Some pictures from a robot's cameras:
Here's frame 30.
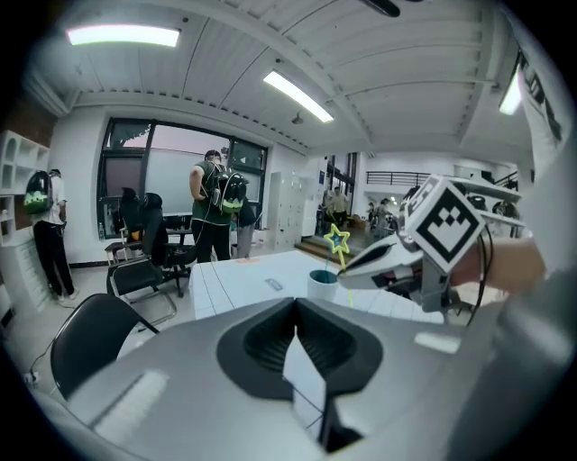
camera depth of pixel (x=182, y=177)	2.13 metres
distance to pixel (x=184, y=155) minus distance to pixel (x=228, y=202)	0.80 metres
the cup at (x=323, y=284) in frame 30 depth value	0.29 metres
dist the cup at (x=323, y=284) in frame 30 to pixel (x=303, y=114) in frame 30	2.97 metres
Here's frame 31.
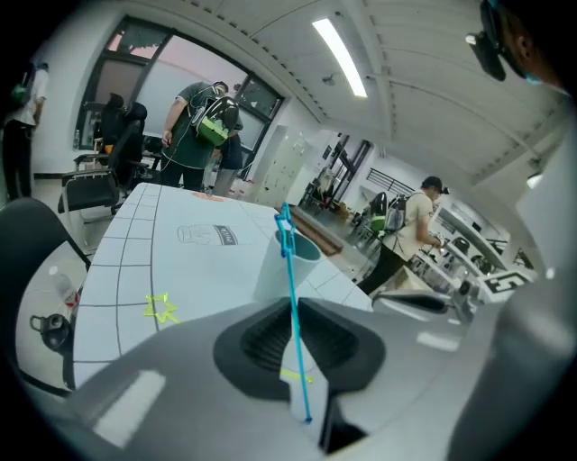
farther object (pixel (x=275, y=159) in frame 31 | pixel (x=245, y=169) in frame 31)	pixel (x=245, y=169) in frame 31
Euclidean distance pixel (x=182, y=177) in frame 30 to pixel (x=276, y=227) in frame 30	2.23 metres
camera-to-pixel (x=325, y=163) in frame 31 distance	4.18 metres
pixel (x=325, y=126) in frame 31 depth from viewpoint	3.07 metres
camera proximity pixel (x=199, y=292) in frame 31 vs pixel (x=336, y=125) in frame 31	pixel (x=199, y=292) in frame 31
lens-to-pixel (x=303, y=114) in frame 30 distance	2.13 metres
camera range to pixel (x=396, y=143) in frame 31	2.13 metres
